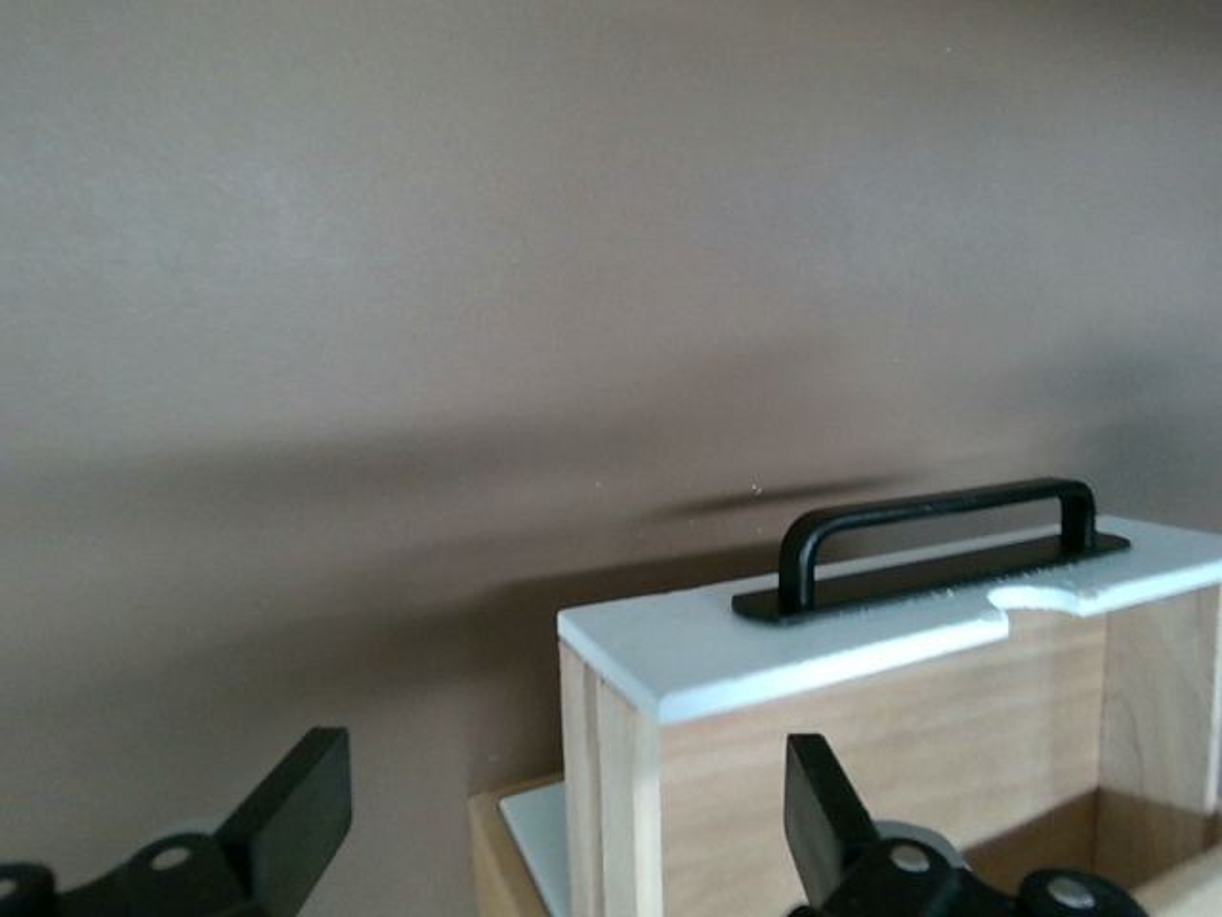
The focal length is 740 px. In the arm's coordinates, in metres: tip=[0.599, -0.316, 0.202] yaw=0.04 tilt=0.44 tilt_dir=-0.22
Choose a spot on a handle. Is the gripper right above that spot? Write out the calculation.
Handle: pixel (816, 526)
Spot straight below the gripper: (410, 522)
Offset right in the image ≈ 0.131 m
Offset up in the image ≈ 0.013 m
Image right, in the arm's axes = (cos(yaw), sin(yaw)) = (cos(0.04), sin(0.04)) = (0.999, 0.040)
Image up, in the arm's axes = (-sin(yaw), cos(yaw)) = (-0.040, 0.999)
Move = offset right * image right + offset up * image up = 0.131 * (0.999, 0.040) + 0.013 * (-0.040, 0.999) = (0.130, 0.018) m
New position = tip + move = (0.599, -0.316) + (0.130, 0.018) = (0.729, -0.298) m
Length of the move = sqrt(0.130^2 + 0.018^2) = 0.131 m
Lined up (within 0.02 m)? 0.131 >= 0.02, so no
